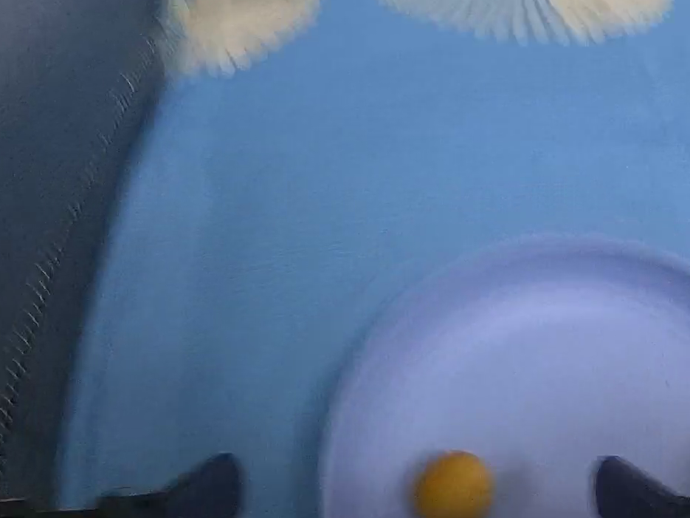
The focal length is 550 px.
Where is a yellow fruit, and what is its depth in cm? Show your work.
Position in the image: (453, 490)
Opposite edges: (411, 490), (493, 494)
Span in pixels = √((493 − 411)² + (494 − 490)²) = 82 px
Real span ≈ 2.9 cm
Depth = focal length × real span / span in pixels = 550 × 2.9 / 82 = 19.5 cm
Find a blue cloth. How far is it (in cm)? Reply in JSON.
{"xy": [438, 167], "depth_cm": 29.3}
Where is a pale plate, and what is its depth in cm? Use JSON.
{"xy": [556, 307], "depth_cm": 23.3}
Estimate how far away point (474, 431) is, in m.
0.212
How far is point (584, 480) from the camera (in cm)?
20.1
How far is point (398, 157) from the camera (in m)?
0.299
